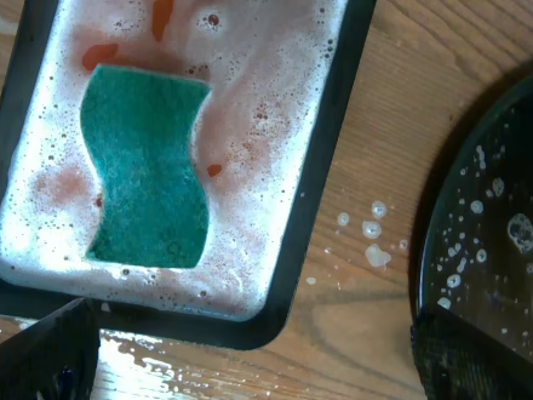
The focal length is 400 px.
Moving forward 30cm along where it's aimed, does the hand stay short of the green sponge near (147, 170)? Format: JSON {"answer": false}
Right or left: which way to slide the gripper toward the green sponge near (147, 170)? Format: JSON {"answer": "left"}
